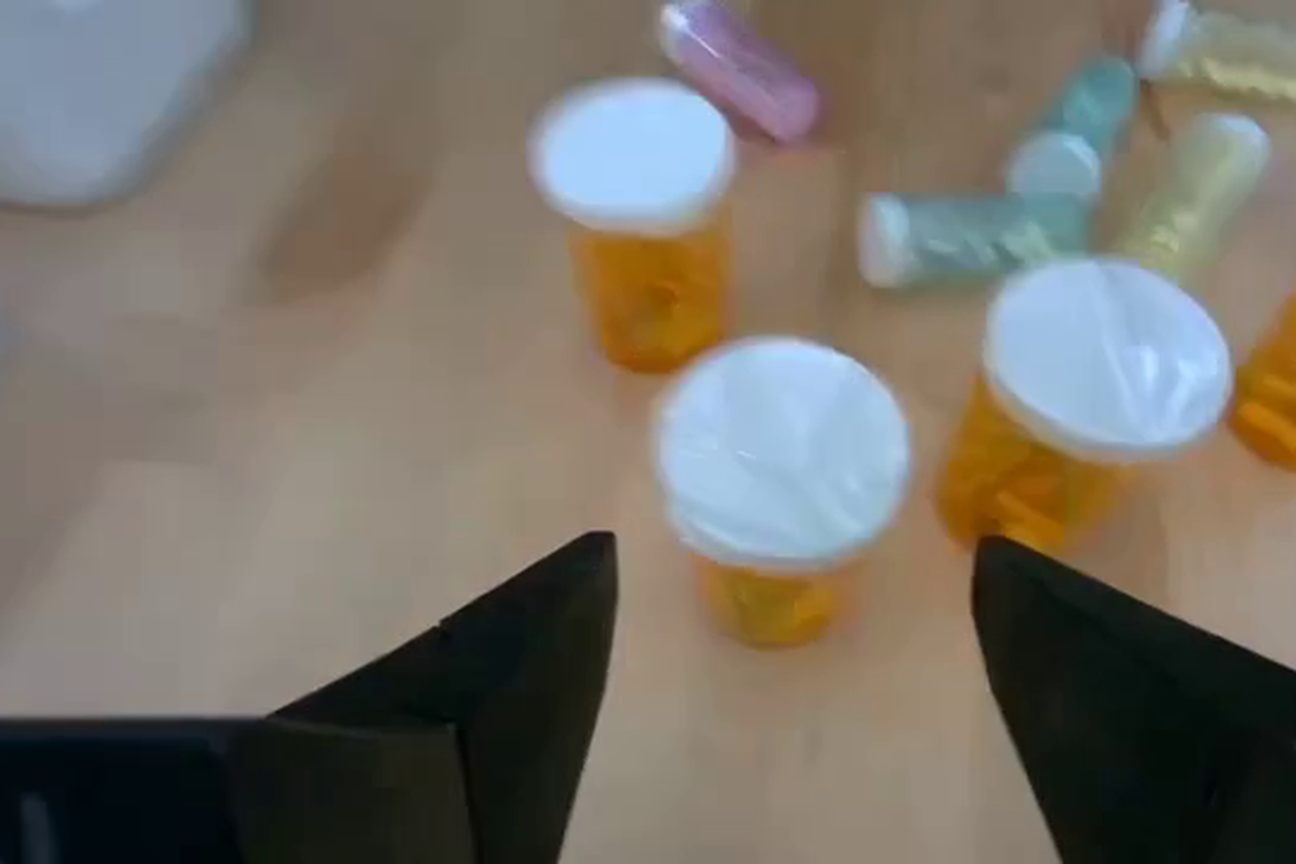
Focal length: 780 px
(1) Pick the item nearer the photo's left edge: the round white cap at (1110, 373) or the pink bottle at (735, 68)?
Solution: the pink bottle
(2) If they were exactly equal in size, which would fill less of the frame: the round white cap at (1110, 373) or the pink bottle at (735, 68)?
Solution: the pink bottle
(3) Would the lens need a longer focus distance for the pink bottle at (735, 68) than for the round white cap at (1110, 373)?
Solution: yes
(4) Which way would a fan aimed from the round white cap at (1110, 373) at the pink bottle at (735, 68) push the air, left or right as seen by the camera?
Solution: left
